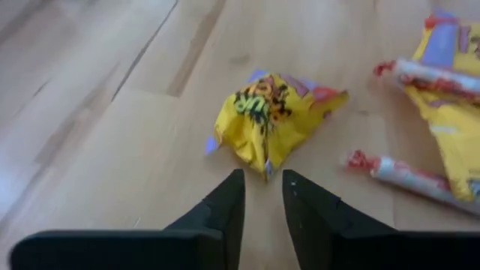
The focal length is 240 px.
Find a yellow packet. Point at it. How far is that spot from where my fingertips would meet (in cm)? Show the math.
Where the fingertips would meet: at (264, 179), depth ≈ 11.0 cm
Yellow packet: at (272, 113), depth ≈ 12.4 cm
Forward = object depth - fingertip depth = 12.4 - 11.0 = 1.4 cm
Right of the fingertips ≈ 0.5 cm
Down from the fingertips ≈ -3.1 cm
Distance = sqrt(forward^2 + right^2 + down^2) = sqrt(1.4^2 + 0.5^2 + (-3.1)^2) = 3.4 cm
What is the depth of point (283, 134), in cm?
12.8
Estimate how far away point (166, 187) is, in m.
0.13
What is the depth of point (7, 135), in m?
0.15
